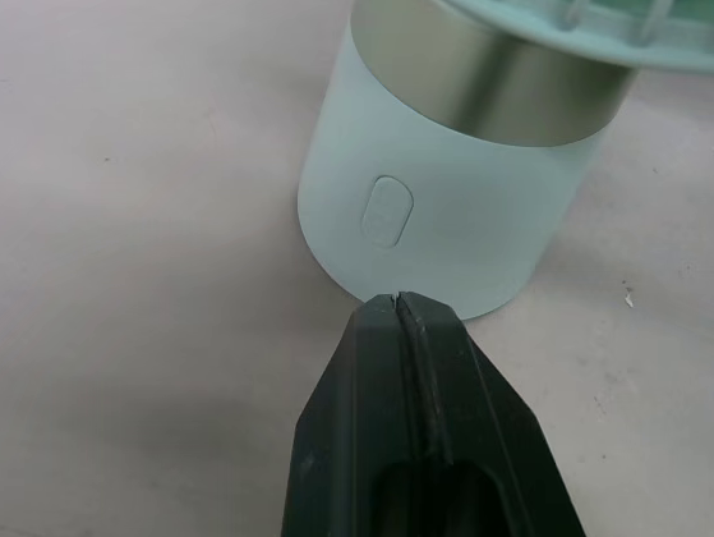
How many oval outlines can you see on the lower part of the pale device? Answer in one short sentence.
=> There is one oval outline on it.
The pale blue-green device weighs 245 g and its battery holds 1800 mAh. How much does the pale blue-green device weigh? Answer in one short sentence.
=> The pale blue-green device weighs 245 g.
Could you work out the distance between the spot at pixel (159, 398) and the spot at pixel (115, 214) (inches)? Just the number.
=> 2.3
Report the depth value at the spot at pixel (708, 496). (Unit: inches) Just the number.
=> 4.8
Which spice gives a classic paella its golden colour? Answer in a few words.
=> Saffron
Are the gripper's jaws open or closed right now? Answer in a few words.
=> Closed, tips together.
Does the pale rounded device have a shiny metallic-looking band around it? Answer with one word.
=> Yes
